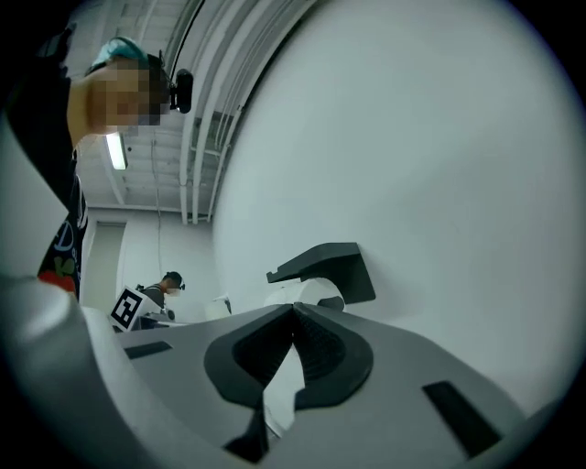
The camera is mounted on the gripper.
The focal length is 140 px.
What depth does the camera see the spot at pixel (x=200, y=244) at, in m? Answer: The depth is 2.022 m.
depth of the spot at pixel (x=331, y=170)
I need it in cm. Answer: It's 26.6 cm away.
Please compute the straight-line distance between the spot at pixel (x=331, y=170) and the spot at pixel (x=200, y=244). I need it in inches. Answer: ~94.8 in
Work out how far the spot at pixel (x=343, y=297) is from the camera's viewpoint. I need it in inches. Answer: The depth is 8.9 in.
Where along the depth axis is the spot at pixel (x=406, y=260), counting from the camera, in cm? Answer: The spot at pixel (x=406, y=260) sits about 15.6 cm away.
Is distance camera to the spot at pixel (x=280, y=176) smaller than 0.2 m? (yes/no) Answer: No
